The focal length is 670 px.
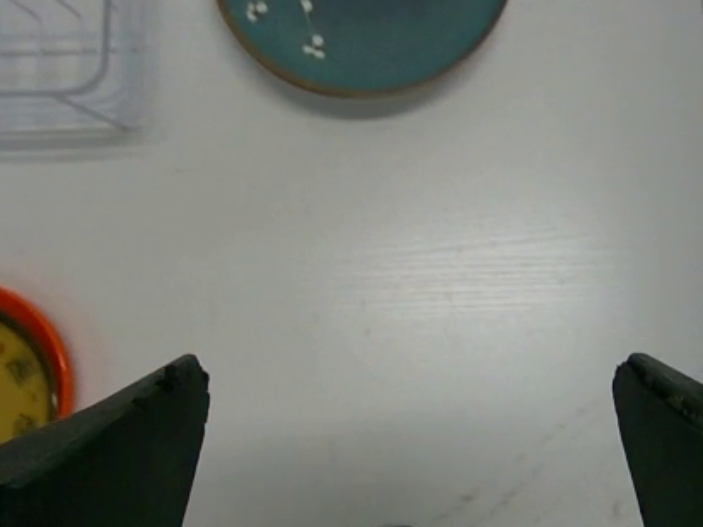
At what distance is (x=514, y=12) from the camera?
0.491 metres

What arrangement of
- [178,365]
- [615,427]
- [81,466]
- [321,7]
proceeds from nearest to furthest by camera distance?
[81,466], [178,365], [615,427], [321,7]

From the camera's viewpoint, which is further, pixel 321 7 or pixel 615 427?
pixel 321 7

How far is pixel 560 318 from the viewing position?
461 mm

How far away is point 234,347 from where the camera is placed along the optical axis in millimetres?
479

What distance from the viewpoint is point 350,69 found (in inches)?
18.20

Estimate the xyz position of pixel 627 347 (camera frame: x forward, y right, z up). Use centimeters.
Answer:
(45.4, 19.3, -5.9)

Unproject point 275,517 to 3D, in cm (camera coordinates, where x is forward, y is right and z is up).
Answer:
(46.2, -5.1, -17.3)

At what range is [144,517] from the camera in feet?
0.382

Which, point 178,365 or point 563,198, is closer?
point 178,365

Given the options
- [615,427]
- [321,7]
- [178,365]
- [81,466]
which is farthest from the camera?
[321,7]

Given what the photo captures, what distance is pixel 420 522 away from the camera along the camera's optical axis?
0.452 m

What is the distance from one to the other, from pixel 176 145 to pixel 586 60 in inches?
12.10

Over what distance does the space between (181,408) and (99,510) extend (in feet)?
0.114

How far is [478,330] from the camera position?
465 millimetres

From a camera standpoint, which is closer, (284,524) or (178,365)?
(178,365)

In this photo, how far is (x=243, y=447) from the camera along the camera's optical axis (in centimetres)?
47.0

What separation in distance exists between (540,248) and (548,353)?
0.075 m

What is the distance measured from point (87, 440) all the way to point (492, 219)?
0.404m

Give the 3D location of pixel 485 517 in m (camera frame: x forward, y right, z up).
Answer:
(0.448, 0.091, -0.173)

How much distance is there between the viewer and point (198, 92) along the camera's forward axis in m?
0.504

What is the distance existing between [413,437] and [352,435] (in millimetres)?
42

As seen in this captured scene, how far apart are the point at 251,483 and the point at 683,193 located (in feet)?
1.204
